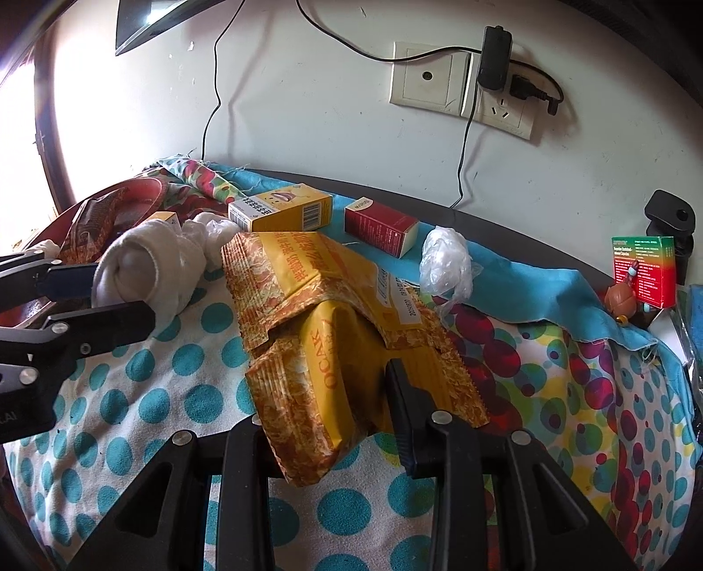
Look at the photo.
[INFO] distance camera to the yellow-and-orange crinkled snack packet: 0.082 m.
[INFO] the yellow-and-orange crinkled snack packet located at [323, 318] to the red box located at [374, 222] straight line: 0.156 m.
